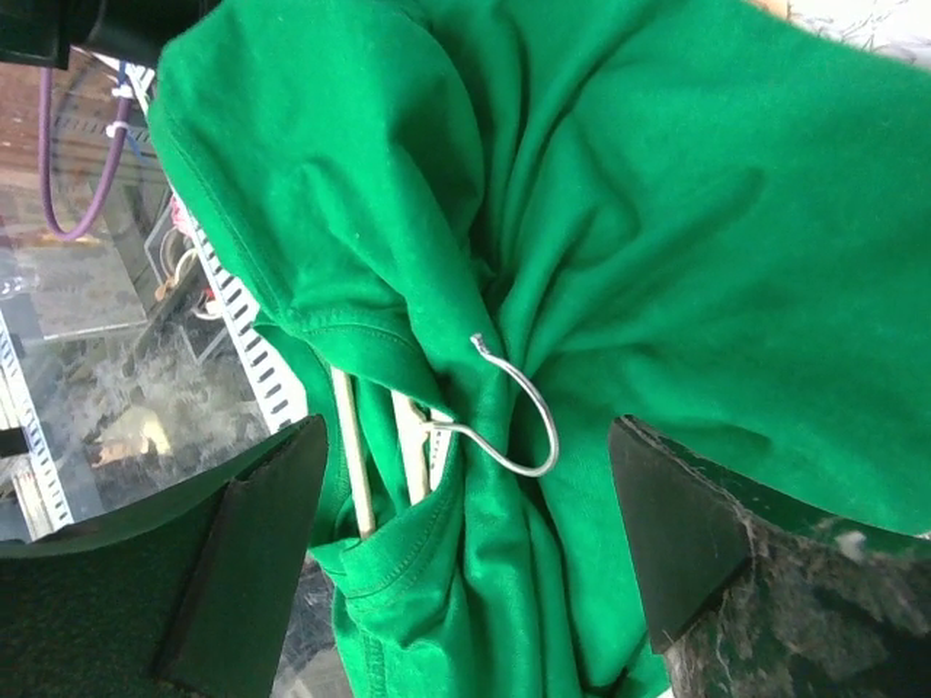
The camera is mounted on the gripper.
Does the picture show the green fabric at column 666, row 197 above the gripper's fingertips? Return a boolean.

True

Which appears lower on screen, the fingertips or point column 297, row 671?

Point column 297, row 671

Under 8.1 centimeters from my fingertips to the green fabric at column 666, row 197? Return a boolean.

False

